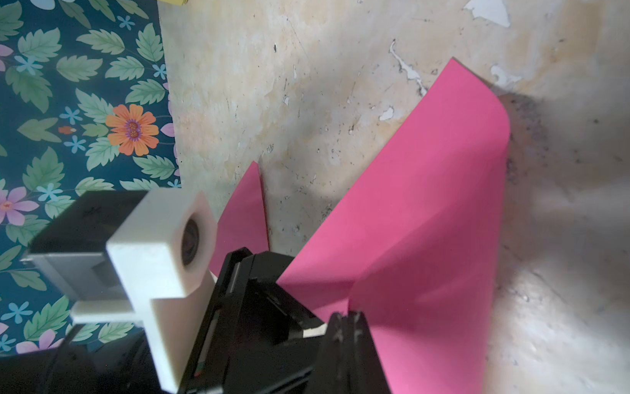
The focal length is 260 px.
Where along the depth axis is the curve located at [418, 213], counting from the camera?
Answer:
11.6 cm
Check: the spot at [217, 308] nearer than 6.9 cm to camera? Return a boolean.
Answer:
false
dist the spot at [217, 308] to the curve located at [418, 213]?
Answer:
11.7 cm
